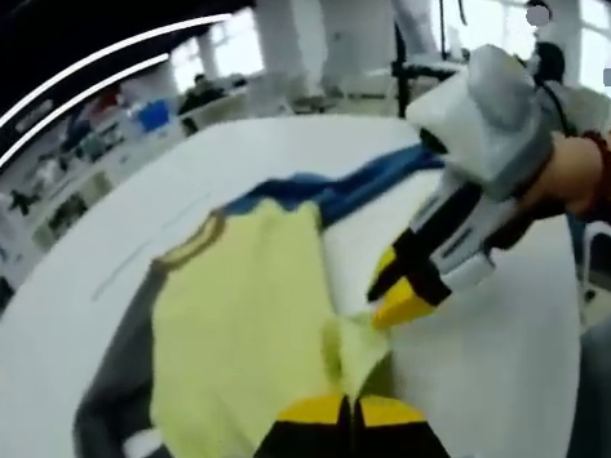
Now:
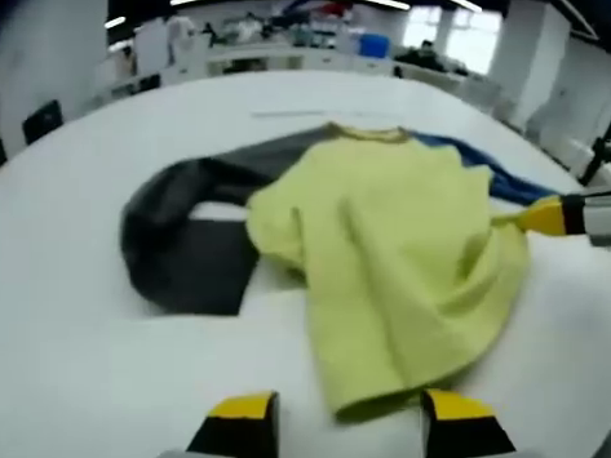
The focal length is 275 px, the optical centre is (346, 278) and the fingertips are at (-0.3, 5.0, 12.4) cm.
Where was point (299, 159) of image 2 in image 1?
[153, 333]
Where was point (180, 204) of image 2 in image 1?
out of view
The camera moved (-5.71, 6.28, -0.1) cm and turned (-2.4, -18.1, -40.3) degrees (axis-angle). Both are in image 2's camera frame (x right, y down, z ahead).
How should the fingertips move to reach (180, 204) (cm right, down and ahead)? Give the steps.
Match in image 1: out of view, so can't triangulate
Depth ≈ 19.4 cm
Right of the camera ≈ -14.0 cm
Down from the camera ≈ -6.2 cm
Offset = (right, down, depth) - fingertips = (-14.0, -6.2, 19.4) - (-0.3, 5.0, 12.4) = (-13.7, -11.2, 7.0) cm
Between the fingers? no
